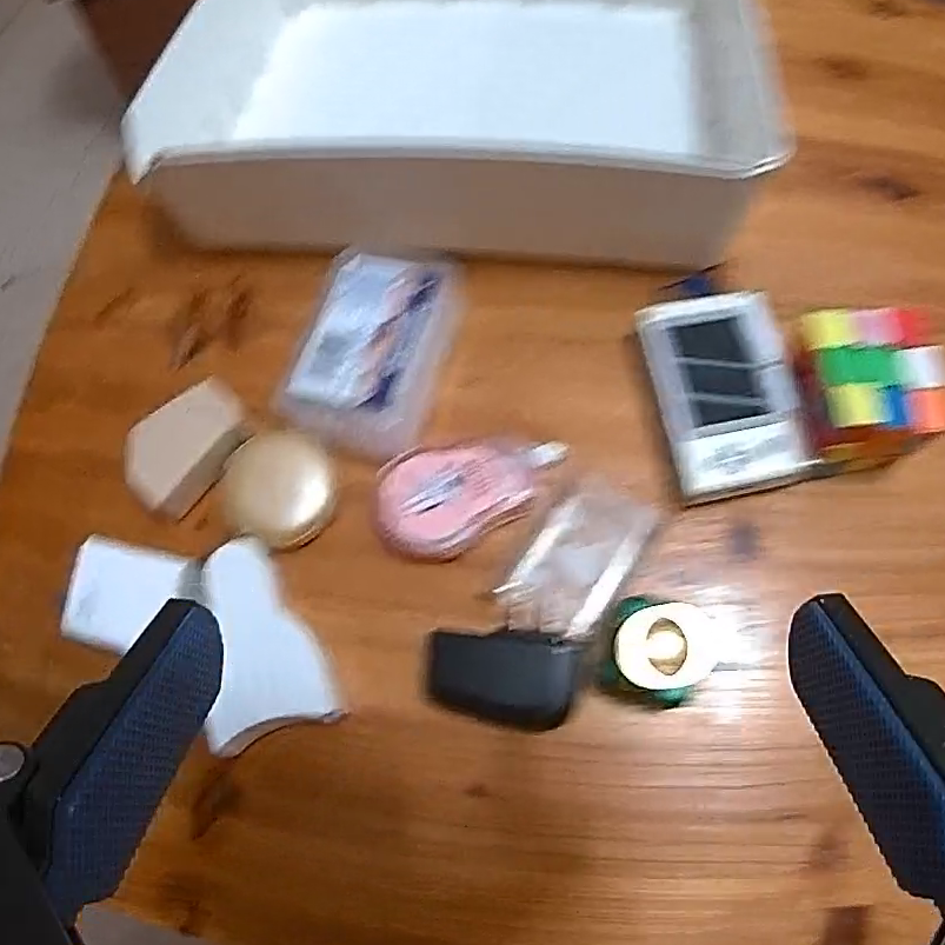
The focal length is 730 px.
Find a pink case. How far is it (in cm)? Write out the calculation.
Pixel: (457, 499)
Edges: (375, 510), (540, 493)
Span in pixels = sqrt((540 - 375)^2 + (510 - 493)^2) = 166 px
Actual span ≈ 6.7 cm
Distance = focal length * actual span / span in pixels = 730 * 6.7 / 166 = 29.5 cm
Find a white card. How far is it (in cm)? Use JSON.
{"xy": [121, 593], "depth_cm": 26.3}
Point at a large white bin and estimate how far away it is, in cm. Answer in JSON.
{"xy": [451, 170], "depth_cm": 29.1}
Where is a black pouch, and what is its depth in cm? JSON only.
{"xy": [504, 678], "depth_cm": 25.1}
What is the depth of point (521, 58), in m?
0.421
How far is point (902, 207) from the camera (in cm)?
36.5
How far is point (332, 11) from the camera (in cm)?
45.7
